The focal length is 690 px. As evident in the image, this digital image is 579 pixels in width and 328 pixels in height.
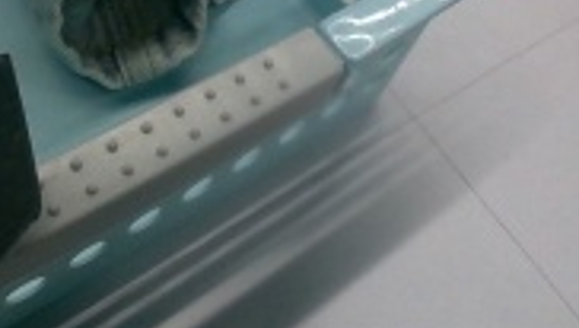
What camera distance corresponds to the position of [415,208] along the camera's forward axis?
8.05 inches

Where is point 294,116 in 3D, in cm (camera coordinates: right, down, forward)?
(0.1, -0.9, 12.3)

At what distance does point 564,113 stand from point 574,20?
0.043 meters

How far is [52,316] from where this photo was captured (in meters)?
0.175

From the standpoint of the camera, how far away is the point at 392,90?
0.221 meters

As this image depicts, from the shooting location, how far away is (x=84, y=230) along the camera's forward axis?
0.101 meters

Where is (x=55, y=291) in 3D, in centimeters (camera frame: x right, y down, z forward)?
(-5.7, 3.1, 17.2)

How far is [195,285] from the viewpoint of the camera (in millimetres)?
184

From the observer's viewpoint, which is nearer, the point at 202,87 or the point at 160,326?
the point at 202,87

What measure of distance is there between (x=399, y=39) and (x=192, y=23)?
84 mm

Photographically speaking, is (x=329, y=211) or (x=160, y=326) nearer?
(x=160, y=326)

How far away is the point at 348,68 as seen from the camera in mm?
123

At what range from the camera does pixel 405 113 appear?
218mm

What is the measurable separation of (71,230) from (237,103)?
0.109 ft

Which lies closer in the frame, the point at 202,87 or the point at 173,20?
the point at 202,87

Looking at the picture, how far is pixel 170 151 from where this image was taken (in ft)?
0.352

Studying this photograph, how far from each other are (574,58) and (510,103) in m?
0.036

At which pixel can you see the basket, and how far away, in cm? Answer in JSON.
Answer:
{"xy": [408, 1], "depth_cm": 13.0}
